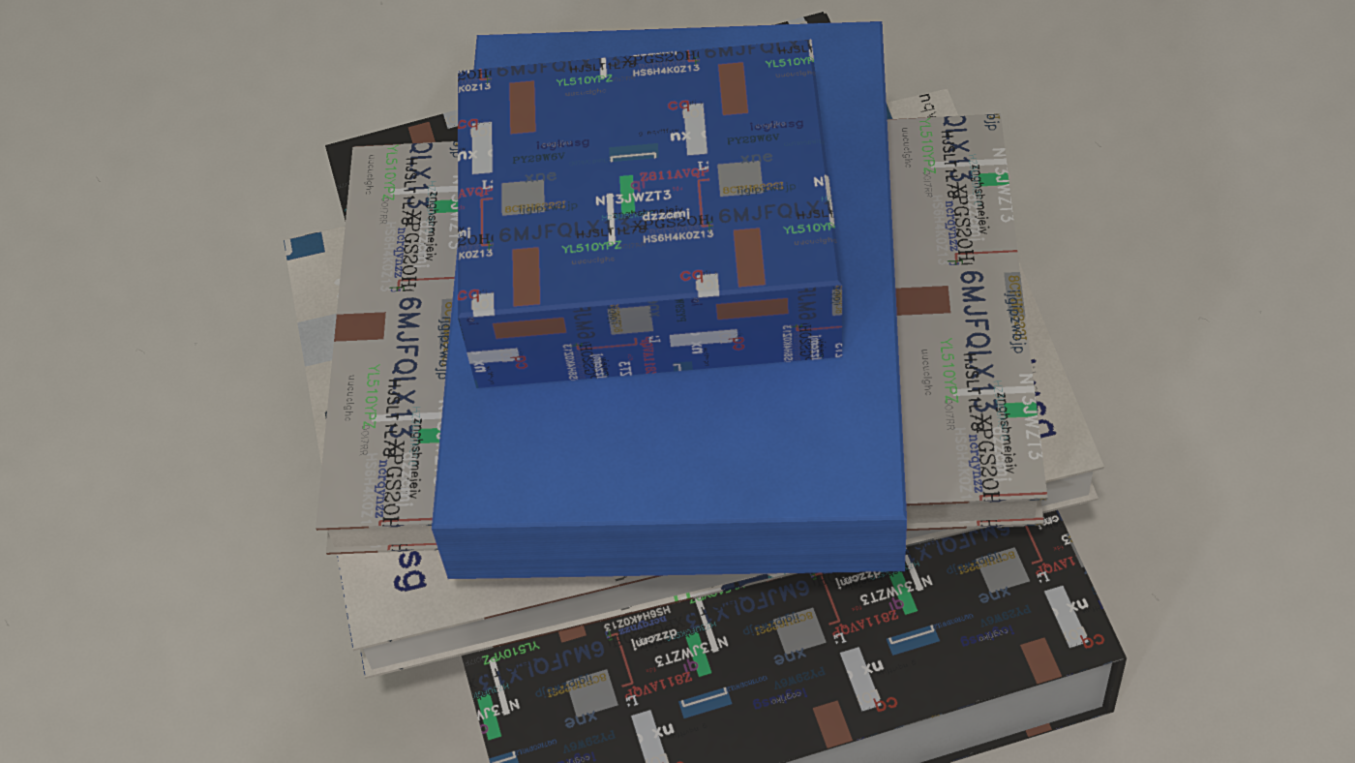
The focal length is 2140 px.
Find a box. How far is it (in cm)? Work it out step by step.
Position in the image: (645, 215)
Endpoints: (458, 229), (830, 197)
Apparent span = √((830 - 458)² + (229 - 197)²) = 373 px
Physical span ≈ 8.6 cm
Depth = focal length · physical span / apparent span = 2140 · 8.6 / 373 = 49.3 cm
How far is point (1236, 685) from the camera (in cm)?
54.6
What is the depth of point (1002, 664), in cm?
51.8
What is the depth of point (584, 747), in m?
0.514
